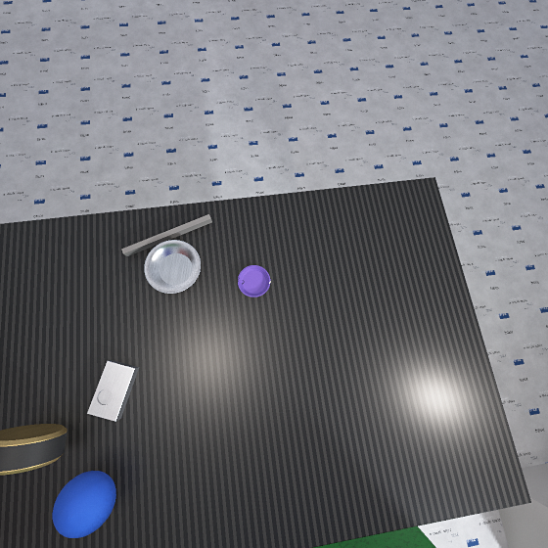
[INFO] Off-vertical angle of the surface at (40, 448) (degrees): 34
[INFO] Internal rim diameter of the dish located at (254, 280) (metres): 0.05
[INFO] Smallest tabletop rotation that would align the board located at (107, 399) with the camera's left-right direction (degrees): 75
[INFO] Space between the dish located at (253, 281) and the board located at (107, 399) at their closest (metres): 0.19
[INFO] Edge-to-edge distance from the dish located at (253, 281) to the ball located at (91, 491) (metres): 0.30
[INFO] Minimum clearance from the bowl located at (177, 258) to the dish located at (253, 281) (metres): 0.06
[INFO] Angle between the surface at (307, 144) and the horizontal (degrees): 0
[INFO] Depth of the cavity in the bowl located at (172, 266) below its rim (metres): 0.02
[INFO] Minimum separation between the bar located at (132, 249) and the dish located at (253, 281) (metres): 0.10
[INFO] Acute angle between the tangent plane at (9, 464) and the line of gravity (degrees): 71
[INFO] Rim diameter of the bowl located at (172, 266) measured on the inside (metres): 0.08
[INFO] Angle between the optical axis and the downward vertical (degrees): 14
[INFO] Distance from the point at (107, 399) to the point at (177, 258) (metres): 0.22
